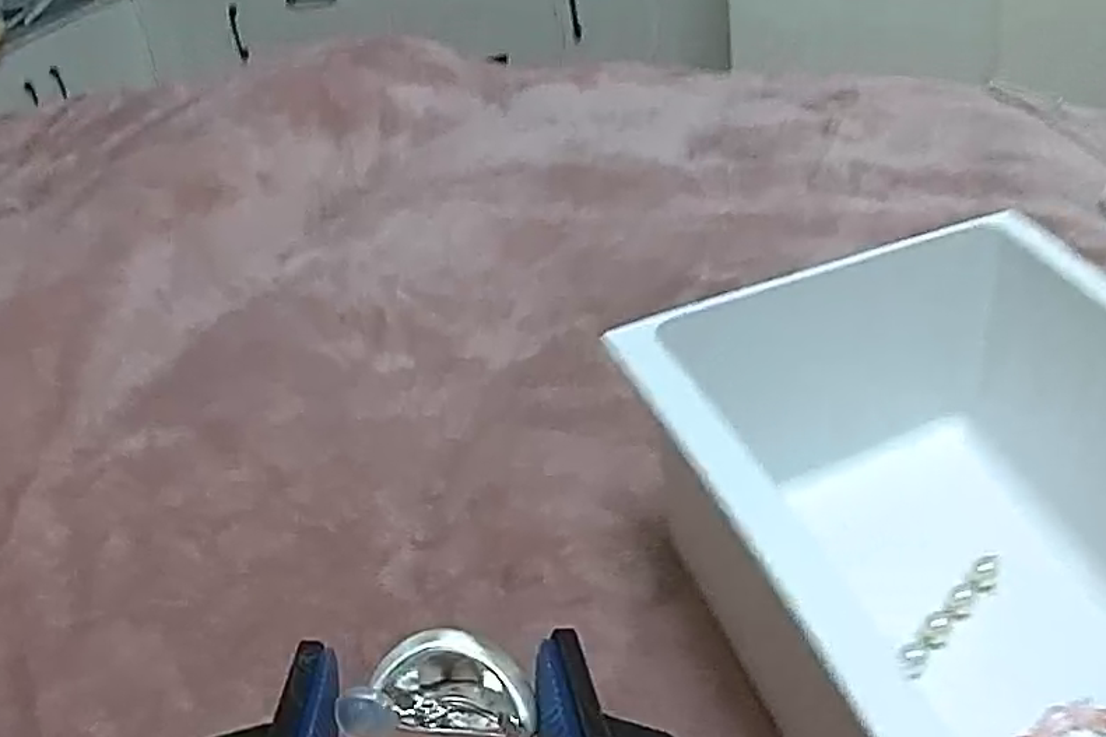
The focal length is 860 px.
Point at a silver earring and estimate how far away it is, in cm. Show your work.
Pixel: (448, 697)
Edge pixels: (434, 629), (436, 736)
Apparent span = √((436 - 434)² + (736 - 629)²) = 107 px
Actual span ≈ 1.5 cm
Depth = focal length · actual span / apparent span = 860 · 1.5 / 107 = 12.1 cm
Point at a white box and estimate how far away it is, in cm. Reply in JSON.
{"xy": [1084, 562], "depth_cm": 26.2}
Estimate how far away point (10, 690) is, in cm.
28.7
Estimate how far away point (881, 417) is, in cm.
32.1
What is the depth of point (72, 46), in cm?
170.6
